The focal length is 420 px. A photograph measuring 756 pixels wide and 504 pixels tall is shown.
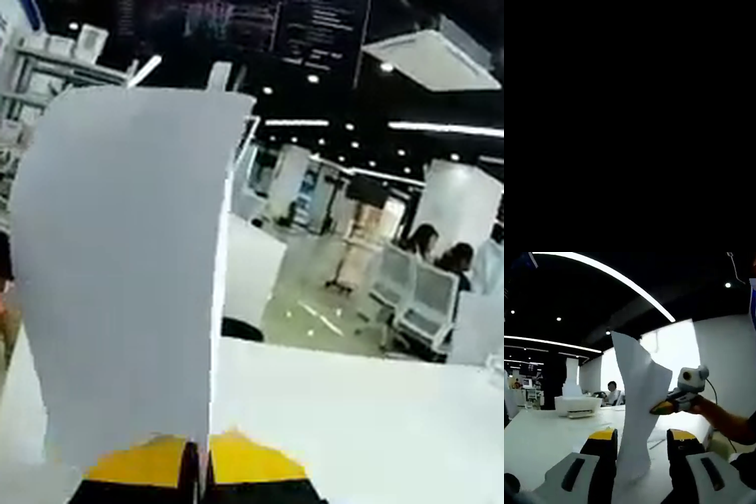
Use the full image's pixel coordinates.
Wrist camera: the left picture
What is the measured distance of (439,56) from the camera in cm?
275.7

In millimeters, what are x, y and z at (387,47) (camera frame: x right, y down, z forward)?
(1134, -1624, 2962)

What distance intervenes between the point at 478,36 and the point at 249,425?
347.9 centimetres

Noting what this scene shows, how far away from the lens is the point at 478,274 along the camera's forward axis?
2.784m

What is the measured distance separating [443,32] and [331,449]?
2995 millimetres

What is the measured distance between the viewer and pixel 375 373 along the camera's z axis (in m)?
0.785

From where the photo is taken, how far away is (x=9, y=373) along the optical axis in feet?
1.272

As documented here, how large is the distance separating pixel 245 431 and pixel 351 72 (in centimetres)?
63.1

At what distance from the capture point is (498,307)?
1664mm

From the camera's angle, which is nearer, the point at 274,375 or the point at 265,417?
the point at 265,417

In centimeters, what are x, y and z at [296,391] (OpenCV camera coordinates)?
(7.0, 20.9, 60.7)

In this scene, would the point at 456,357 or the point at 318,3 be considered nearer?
the point at 318,3

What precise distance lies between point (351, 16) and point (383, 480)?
2.458 feet

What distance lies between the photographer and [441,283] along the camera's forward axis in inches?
111.33

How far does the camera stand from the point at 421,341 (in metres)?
2.969

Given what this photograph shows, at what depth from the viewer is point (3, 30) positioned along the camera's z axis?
3061 millimetres

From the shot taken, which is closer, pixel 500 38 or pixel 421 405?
pixel 421 405
